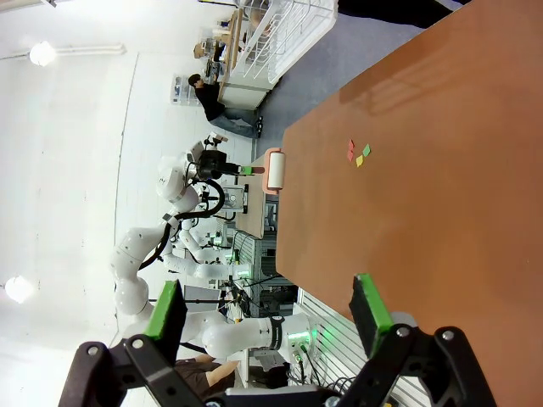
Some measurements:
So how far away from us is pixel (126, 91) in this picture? 358.6 cm or so.
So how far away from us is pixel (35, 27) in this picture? 260.4 cm or so.
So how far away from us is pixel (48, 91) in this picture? 321.1 cm or so.
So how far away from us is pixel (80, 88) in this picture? 336.9 cm or so.
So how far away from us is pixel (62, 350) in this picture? 322.8 cm or so.
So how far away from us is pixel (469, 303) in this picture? 36.6 cm or so.
